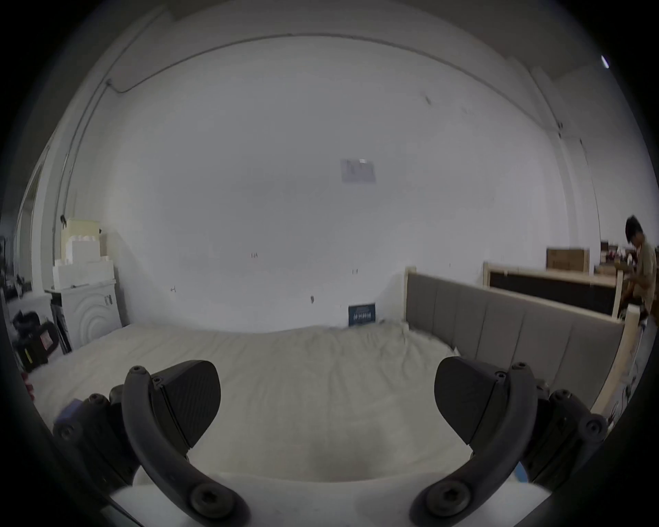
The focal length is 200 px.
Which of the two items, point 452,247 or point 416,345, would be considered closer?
point 416,345

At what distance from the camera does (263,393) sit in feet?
1.74

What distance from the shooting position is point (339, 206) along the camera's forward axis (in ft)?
3.80

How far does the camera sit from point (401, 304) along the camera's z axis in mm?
1236

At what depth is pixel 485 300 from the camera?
1.667ft

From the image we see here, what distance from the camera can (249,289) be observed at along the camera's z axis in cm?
112.4

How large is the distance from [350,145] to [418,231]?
2.411ft

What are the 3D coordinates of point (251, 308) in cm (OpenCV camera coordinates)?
(-48.8, 27.6, 113.0)

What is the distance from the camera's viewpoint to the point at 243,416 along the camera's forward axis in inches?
16.24

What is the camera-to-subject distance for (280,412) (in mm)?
448

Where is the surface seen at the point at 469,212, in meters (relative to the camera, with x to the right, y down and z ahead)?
(1.111, -0.412, 1.268)

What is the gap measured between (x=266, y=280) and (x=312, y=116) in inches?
45.08

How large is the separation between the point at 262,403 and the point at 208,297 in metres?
0.87

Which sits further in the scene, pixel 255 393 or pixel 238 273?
pixel 238 273

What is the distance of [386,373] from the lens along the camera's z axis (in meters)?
0.62

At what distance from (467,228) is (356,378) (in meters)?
1.37

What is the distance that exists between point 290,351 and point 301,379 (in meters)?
0.23

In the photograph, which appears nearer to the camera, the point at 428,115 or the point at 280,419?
the point at 280,419

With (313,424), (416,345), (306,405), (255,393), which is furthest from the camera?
(416,345)

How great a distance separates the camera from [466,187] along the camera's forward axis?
4.119ft

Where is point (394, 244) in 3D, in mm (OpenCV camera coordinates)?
(419, -129, 1209)

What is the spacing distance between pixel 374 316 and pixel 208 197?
133.5 cm

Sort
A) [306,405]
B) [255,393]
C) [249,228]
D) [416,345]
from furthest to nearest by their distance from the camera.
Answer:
1. [249,228]
2. [416,345]
3. [255,393]
4. [306,405]
